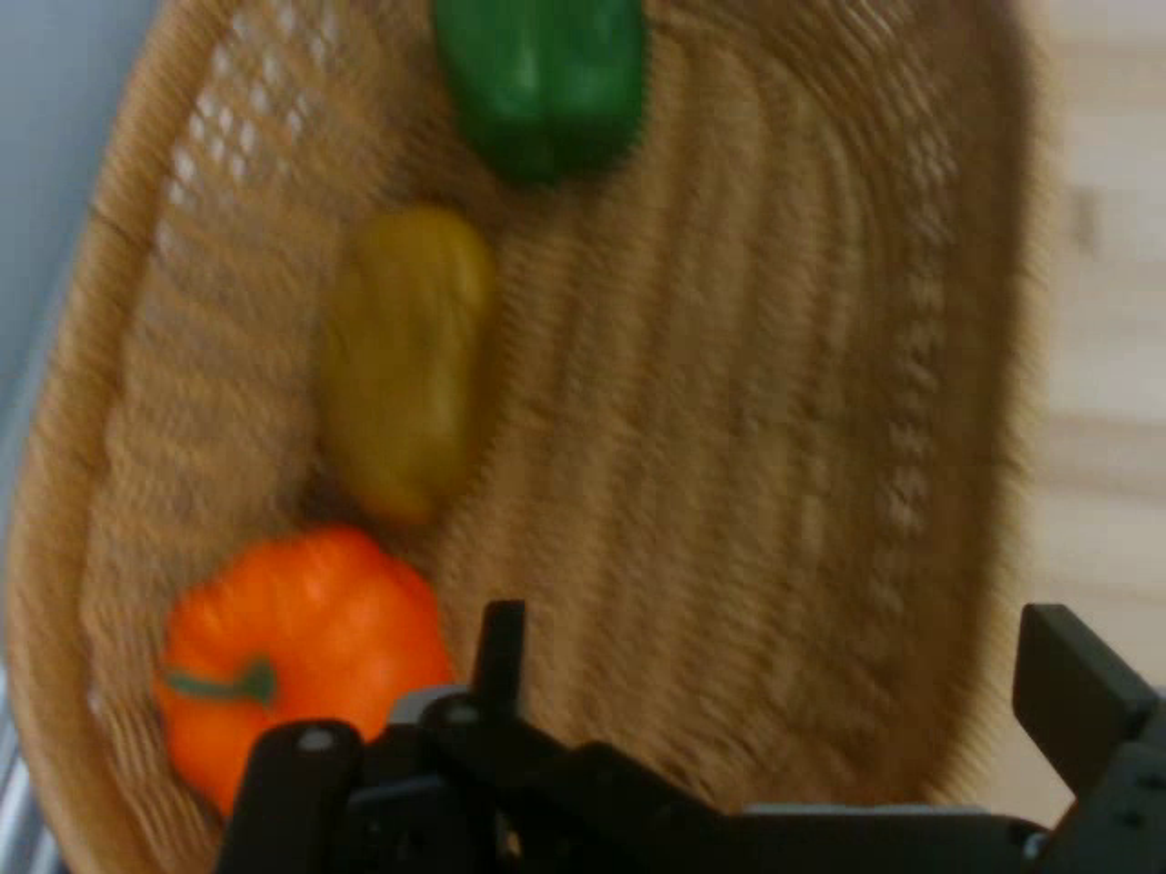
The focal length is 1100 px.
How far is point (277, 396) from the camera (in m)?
0.36
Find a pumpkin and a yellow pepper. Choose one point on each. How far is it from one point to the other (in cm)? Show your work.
Pumpkin: at (301, 658), depth ≈ 29.8 cm
Yellow pepper: at (405, 365), depth ≈ 30.3 cm
Difference in the image plane ≈ 8.4 cm
Depth difference = 30.3 - 29.8 = 0.5 cm
Distance = √(difference in the image plane² + depth difference²) = √(8.4² + 0.5²) = 8.4 cm
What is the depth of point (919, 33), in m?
0.32
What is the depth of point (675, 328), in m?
0.35
